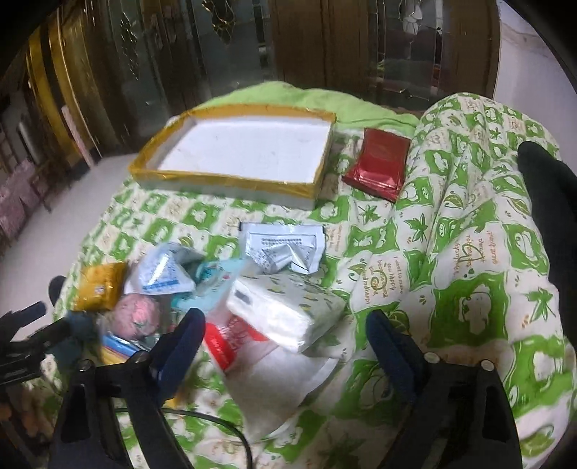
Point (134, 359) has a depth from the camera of 6 cm.
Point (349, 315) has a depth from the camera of 15 cm.
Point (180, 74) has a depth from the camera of 91 cm.
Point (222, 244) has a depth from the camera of 23 cm.
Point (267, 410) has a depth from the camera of 10 cm.
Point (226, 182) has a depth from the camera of 24 cm.
